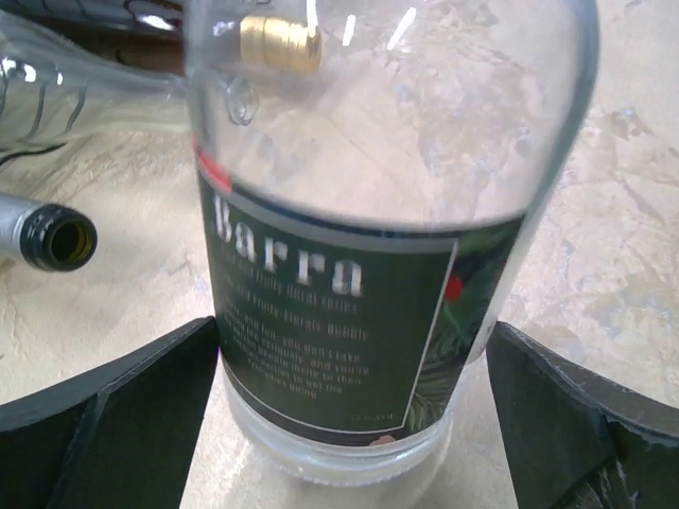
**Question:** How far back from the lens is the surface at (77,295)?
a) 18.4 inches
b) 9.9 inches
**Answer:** b) 9.9 inches

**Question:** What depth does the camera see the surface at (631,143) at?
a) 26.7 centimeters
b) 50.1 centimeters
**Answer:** a) 26.7 centimeters

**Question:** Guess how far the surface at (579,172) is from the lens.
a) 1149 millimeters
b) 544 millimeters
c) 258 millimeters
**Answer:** c) 258 millimeters

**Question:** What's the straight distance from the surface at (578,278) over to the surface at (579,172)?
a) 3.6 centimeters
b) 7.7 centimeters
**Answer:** b) 7.7 centimeters

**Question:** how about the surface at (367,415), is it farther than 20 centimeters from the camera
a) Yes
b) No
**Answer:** b) No

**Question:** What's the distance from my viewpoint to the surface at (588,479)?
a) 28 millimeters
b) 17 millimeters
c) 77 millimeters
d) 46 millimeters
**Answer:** c) 77 millimeters

